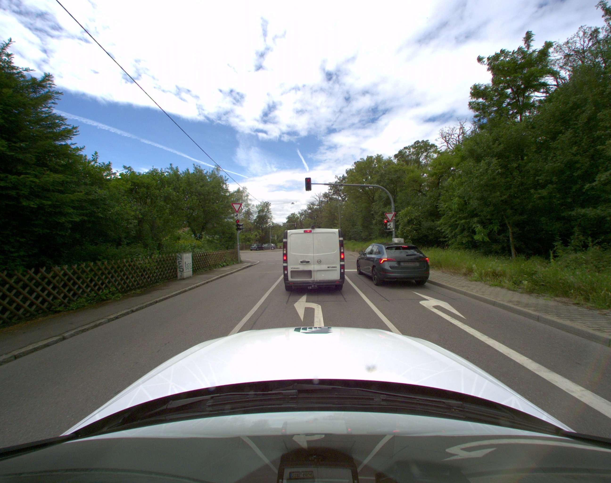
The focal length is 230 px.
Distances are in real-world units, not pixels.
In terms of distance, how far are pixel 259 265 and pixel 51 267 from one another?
1105 centimetres

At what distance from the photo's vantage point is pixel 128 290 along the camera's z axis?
24.7 ft

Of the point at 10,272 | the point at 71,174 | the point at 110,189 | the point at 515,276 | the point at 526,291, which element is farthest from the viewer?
the point at 110,189

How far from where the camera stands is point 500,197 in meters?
11.7

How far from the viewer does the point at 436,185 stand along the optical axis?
2223cm

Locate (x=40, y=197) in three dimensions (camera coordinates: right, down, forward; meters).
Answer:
(-5.48, -0.85, 4.66)

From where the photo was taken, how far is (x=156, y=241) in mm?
10460

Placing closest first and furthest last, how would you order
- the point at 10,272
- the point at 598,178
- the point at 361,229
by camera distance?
the point at 10,272, the point at 598,178, the point at 361,229

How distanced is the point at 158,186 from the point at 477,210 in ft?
55.2

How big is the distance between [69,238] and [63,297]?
1.46 m

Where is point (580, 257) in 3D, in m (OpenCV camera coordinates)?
(9.69, 0.61, 8.17)

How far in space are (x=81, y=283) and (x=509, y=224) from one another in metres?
18.2

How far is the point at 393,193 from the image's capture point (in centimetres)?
2635

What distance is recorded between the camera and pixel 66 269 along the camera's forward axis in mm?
5426

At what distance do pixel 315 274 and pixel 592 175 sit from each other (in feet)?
41.0

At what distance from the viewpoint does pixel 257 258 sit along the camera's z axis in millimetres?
23543

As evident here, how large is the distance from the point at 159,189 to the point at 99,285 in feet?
16.3

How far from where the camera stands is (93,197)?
5763 mm

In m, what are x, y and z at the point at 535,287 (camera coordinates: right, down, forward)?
(5.77, 1.20, 5.84)

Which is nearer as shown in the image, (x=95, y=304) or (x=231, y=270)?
(x=95, y=304)

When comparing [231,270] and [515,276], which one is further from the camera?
[231,270]

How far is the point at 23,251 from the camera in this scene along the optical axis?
4852 millimetres

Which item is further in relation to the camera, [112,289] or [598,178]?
[598,178]
